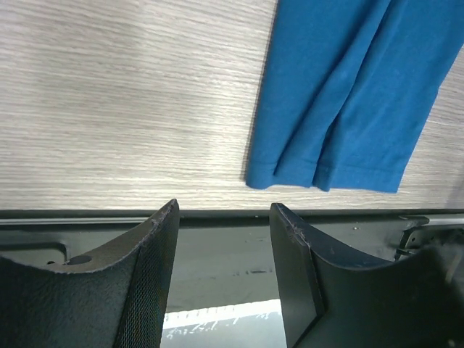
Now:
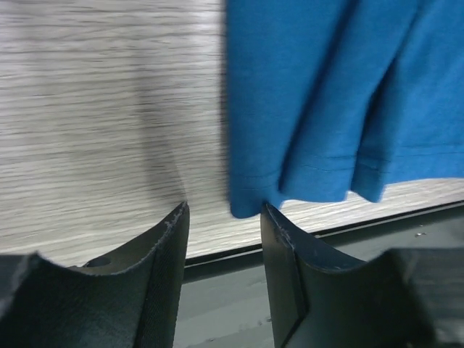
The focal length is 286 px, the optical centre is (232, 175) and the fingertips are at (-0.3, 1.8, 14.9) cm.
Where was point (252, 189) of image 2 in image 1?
[260, 170]
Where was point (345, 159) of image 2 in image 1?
[311, 163]
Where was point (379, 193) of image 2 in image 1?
[329, 185]
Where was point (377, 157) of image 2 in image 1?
[328, 165]
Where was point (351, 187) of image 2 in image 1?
[313, 181]
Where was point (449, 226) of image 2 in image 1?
[375, 227]
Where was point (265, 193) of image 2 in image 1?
[267, 174]
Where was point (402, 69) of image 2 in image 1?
[342, 120]
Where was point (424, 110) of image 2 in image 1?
[355, 145]
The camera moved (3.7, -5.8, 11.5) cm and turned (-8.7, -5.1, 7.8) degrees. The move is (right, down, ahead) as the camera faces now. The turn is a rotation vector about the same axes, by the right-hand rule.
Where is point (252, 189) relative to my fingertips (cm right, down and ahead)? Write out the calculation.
Same point in image 1: (260, 170)
Lens distortion: small
With the camera's turn undone = (260, 170) rotated by (8.7, 5.1, -7.8) degrees = (283, 120)
Parallax in y = 120 - 189 = -69 px
Pixels from centre = 120 - 175 = -55 px
Depth = (focal length * move down - pixels from centre * move ahead) / parallax = (286 * (-5.8) - (-55) * 11.5) / (-69) = (-1658.8 - (-632.5)) / (-69) = -1026.3 / (-69) = 14.9 cm
Right of the camera = (x - centre x) * depth / focal length = (252 - 232) * 14.9 / 286 = 1.0 cm
Down from the camera = (y - centre y) * depth / focal length = (189 - 175) * 14.9 / 286 = 0.7 cm
From the fingertips = (right, down, depth) - fingertips = (1.0, 0.7, 14.9) - (-0.3, 1.8, 14.9) = (1.3, -1.1, 0.0) cm
If I closed now, would that point be between the fingertips? maybe
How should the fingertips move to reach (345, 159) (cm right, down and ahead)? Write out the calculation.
Same point in image 1: (311, 163)
Lens distortion: small
With the camera's turn undone = (311, 163) rotated by (8.7, 5.1, -7.8) degrees = (336, 105)
Parallax in y = 105 - 159 = -54 px
Pixels from centre = 105 - 175 = -70 px
Depth = (focal length * move down - pixels from centre * move ahead) / parallax = (286 * (-5.8) - (-70) * 11.5) / (-54) = (-1658.8 - (-805)) / (-54) = -853.8 / (-54) = 15.8 cm
Right of the camera = (x - centre x) * depth / focal length = (345 - 232) * 15.8 / 286 = 6.2 cm
Down from the camera = (y - centre y) * depth / focal length = (159 - 175) * 15.8 / 286 = -0.9 cm
From the fingertips = (right, down, depth) - fingertips = (6.2, -0.9, 15.8) - (-0.3, 1.8, 14.9) = (6.5, -2.7, 0.9) cm
If I closed now, would that point be between the fingertips? no
